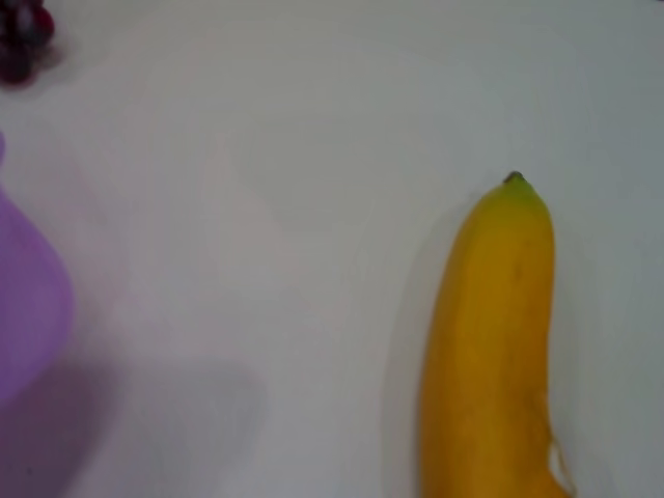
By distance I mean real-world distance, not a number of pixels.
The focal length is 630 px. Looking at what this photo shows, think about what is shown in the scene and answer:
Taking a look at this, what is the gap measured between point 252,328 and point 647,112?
0.230 meters

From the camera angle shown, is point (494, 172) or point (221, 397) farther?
point (494, 172)

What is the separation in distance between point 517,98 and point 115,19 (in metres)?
0.206

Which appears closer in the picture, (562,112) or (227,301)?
(227,301)

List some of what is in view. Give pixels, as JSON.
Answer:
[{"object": "banana", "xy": [487, 342]}]

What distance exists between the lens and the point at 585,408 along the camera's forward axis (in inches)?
8.82

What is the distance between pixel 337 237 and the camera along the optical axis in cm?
25.6

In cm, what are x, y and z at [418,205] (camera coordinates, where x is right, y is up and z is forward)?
(3.4, 1.9, 27.0)

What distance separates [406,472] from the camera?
205 mm

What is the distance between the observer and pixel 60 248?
0.241m

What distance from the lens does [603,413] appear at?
0.224 metres

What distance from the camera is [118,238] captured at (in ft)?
0.808

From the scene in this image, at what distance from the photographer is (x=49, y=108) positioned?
0.283m

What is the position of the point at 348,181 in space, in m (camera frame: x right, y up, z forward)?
(0.004, 0.030, 0.274)

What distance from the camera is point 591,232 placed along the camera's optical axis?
0.271 meters

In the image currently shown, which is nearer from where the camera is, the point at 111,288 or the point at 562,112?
the point at 111,288

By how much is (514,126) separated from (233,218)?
0.144 m

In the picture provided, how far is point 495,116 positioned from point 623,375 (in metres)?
0.137
